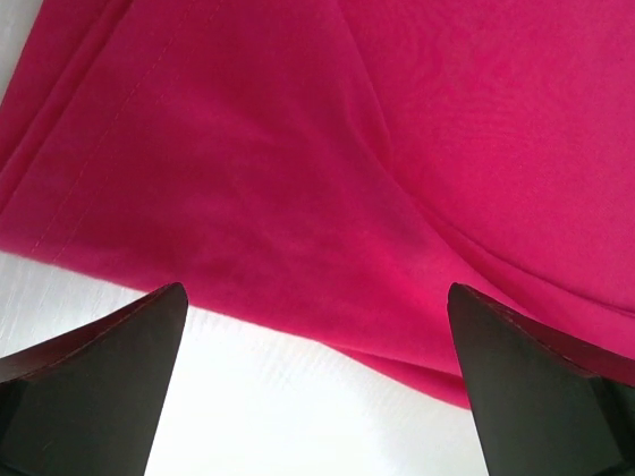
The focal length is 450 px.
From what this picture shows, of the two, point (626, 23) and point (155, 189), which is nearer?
point (155, 189)

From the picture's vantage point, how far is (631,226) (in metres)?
0.246

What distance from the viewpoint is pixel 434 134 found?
0.187 metres

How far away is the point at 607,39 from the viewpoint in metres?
0.192

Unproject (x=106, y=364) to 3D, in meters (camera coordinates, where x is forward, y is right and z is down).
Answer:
(0.098, -0.046, 0.027)

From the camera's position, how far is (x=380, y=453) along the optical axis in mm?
265

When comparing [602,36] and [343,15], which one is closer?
[343,15]

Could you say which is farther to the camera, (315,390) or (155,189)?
(315,390)

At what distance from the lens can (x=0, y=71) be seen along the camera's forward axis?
0.443 ft

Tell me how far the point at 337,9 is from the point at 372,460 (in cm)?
23.7

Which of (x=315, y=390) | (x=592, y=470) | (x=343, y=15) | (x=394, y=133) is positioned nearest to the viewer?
(x=592, y=470)

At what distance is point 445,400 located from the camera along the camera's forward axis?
9.98 inches

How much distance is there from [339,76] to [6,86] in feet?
0.348

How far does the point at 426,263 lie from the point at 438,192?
0.114 feet

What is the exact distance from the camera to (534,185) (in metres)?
0.214

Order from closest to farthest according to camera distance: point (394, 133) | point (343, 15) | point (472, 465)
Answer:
point (343, 15) < point (394, 133) < point (472, 465)

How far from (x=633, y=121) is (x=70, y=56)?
0.237 metres

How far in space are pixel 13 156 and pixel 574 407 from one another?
16.4 centimetres

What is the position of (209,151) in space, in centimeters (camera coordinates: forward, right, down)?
(16.3, -3.9, -3.1)

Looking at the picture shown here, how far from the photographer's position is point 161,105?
151 mm

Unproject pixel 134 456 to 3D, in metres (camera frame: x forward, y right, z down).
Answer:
(0.112, -0.046, 0.054)

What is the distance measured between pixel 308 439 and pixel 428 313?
0.094 meters

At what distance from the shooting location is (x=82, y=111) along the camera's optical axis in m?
0.144
